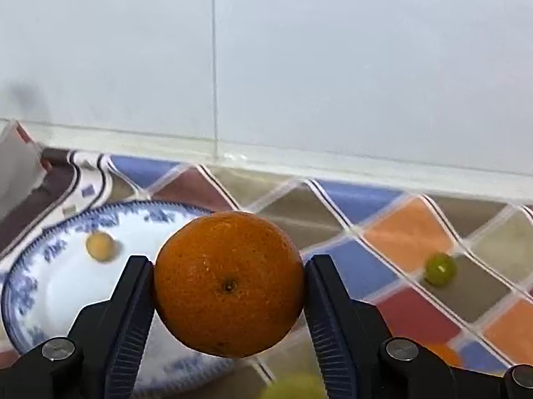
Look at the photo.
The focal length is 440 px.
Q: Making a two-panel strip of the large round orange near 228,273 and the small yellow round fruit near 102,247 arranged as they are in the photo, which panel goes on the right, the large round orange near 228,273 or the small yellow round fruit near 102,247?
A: the large round orange
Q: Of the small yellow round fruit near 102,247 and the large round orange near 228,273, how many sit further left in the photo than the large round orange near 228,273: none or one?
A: one
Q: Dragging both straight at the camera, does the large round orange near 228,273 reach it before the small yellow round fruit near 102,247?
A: yes
